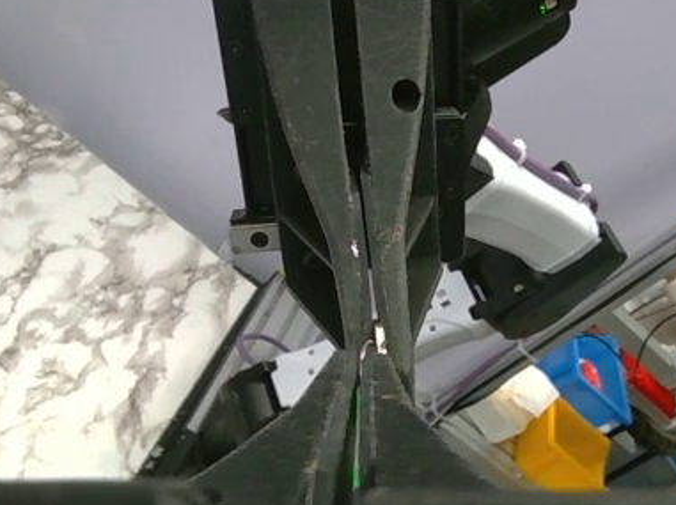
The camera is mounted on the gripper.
What's the as-the-crow-flies distance from the spot at (172,4) to the spot at (110,174)? (Unit: cm)
Answer:
21.9 cm
Estimate, in the real 3D scene, the distance from the spot at (261,489) to the spot at (549,447). (Unit: cm)
Answer:
100.8 cm
depth of the spot at (432,147)
(Unit: cm)
Answer:
21.4 cm
